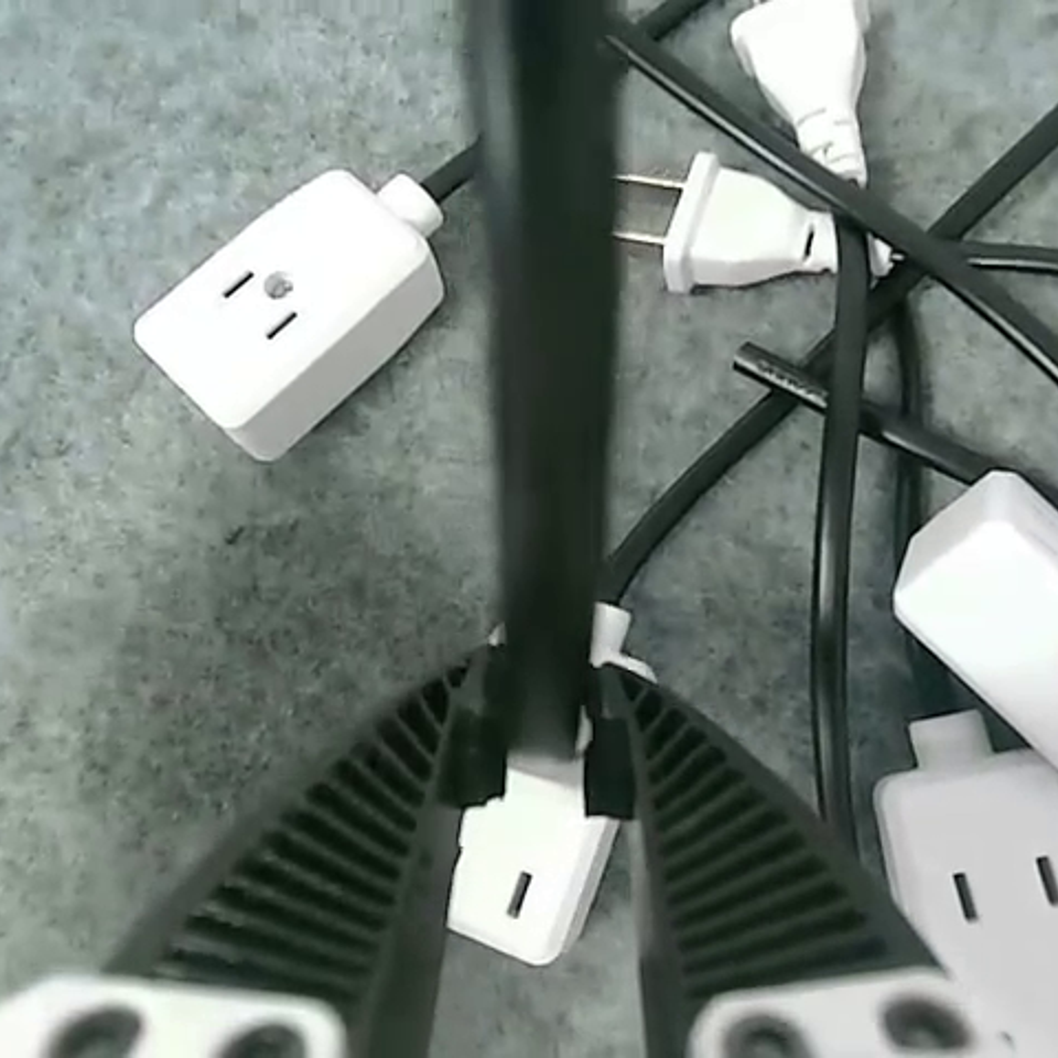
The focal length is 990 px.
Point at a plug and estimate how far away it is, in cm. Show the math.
Position in the image: (311, 298)
Endpoints: (195, 399), (426, 195)
Apparent size = sqrt((426 - 195)**2 + (399 - 195)**2) = 308 px
True size ~ 5.5 cm
Depth = focal length * true size / apparent size = 990 * 5.5 / 308 = 17.7 cm
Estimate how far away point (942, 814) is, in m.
0.147
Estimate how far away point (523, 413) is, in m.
0.095
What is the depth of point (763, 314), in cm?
18.2
